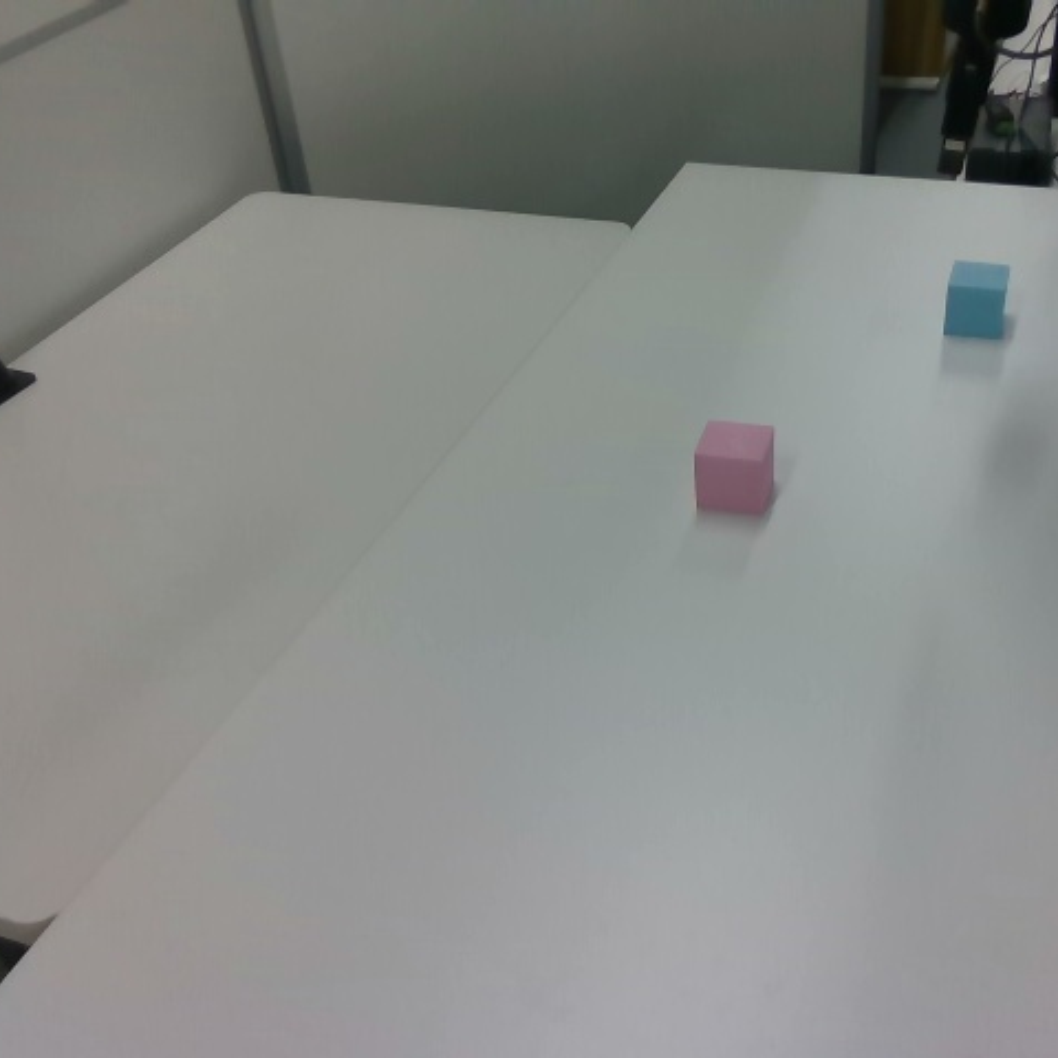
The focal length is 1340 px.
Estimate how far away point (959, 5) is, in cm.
110.9
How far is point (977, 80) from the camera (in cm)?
110.7
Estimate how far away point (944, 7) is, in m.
1.128
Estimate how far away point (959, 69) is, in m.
1.110
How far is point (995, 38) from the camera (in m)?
1.114
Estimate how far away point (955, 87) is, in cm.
111.6
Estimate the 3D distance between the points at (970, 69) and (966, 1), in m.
0.055
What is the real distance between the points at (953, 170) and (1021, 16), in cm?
13.7
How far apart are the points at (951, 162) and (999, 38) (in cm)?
10.8
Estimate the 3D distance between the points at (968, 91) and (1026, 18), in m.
0.077
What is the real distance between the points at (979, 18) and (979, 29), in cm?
0.9
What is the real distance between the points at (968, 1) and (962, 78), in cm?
6.1
